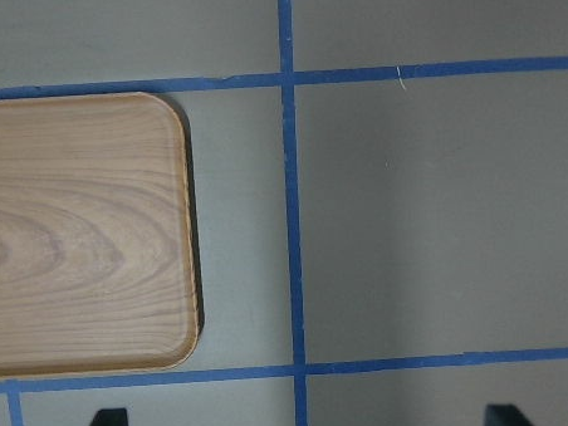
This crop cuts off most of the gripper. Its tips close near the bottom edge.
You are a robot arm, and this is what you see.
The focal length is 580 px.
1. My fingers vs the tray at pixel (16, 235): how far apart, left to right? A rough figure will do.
left by 20 centimeters
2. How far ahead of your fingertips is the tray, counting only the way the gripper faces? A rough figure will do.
30 centimeters
